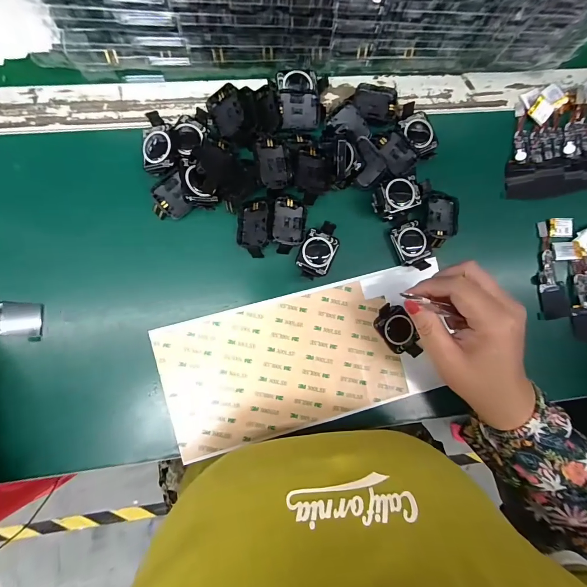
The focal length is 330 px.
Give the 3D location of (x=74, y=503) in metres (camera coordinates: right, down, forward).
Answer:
(-0.655, 0.630, 0.980)

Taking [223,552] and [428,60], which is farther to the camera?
[428,60]

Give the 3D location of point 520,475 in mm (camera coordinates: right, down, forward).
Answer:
(183, 148, 263)

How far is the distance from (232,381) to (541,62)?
1.403 feet

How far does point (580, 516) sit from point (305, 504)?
23.3 centimetres

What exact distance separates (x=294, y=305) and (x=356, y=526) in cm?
17.5

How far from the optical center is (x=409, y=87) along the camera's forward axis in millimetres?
330

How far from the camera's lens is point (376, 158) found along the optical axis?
30.8 centimetres

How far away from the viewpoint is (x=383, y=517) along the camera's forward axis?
20.6 centimetres

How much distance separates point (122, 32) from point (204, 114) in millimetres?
86

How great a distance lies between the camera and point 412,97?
0.325 m

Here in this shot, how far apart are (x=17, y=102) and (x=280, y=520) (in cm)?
40.0

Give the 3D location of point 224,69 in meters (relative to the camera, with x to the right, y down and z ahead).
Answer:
(-0.064, -0.209, 0.310)

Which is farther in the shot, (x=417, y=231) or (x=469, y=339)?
(x=417, y=231)

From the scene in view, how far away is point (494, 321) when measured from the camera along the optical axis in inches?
8.55

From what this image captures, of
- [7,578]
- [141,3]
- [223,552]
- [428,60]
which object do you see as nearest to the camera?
[223,552]

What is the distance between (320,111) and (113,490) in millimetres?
1228

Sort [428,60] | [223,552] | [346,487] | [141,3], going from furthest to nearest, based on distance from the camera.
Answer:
[428,60] > [141,3] > [346,487] > [223,552]

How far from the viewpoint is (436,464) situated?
0.240 meters

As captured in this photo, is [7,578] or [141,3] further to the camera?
[7,578]

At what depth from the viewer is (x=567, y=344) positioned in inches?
13.16

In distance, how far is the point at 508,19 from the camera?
285mm

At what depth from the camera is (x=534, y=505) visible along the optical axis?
0.914 ft
